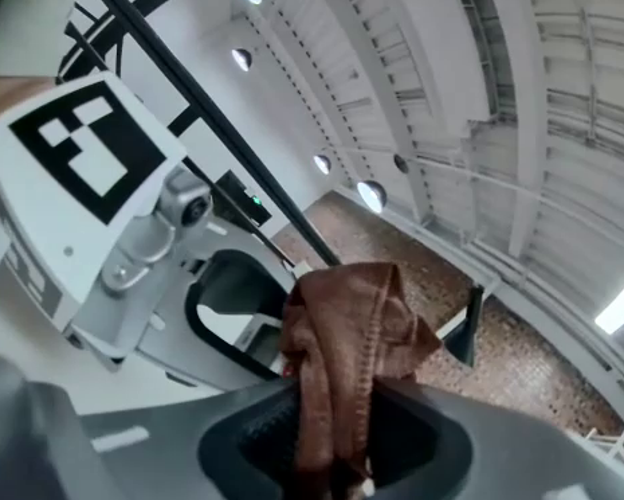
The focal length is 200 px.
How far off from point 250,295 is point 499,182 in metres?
2.177

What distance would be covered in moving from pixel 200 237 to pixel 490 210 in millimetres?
3034

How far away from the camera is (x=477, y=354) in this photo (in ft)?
5.518

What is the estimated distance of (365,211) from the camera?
4.817m

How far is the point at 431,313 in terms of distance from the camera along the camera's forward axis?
2.370 m

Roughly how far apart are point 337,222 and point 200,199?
5.169 m

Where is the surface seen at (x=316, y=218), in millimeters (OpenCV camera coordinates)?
(110, -925, 5941)

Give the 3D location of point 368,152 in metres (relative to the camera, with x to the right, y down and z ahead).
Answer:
(1.073, -1.966, 3.803)

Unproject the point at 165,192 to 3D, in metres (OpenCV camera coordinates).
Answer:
(-0.070, -0.028, 0.087)

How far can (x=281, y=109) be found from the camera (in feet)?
16.457

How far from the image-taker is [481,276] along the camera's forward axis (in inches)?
87.11

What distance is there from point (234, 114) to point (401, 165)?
456.7cm

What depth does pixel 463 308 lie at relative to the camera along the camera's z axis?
7.028ft

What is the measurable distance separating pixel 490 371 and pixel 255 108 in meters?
6.953

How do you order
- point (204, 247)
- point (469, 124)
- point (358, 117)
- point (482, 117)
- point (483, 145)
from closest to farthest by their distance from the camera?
1. point (204, 247)
2. point (482, 117)
3. point (469, 124)
4. point (483, 145)
5. point (358, 117)

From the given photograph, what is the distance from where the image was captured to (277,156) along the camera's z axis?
219.25 inches

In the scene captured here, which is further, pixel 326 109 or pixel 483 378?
pixel 326 109

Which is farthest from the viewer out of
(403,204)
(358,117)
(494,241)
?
(403,204)

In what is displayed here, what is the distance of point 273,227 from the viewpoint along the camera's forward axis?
265.03 inches

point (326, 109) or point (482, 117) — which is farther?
point (326, 109)

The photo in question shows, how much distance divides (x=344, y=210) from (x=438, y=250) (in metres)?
2.938

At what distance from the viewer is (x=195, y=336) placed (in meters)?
0.090

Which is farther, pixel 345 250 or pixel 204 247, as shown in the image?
pixel 345 250
